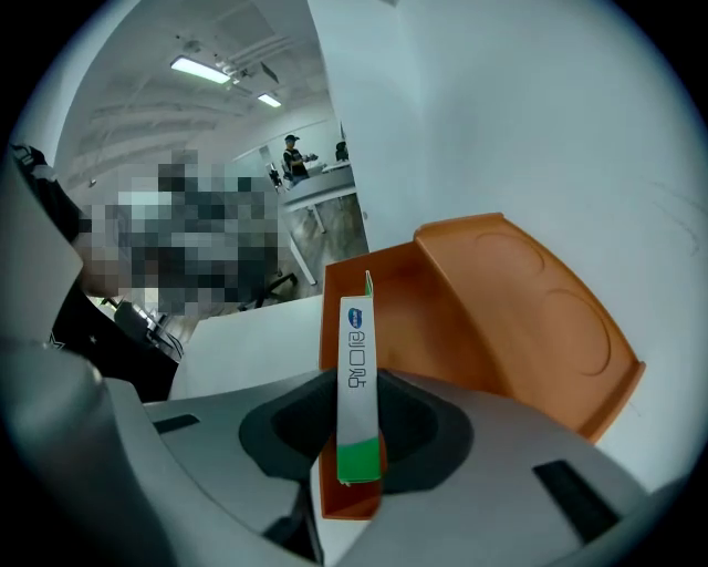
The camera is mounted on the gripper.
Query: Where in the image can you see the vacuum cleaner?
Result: not in frame
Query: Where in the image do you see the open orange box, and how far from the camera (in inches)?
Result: (499, 310), 4.4 inches
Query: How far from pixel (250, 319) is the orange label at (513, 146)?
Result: not in this picture
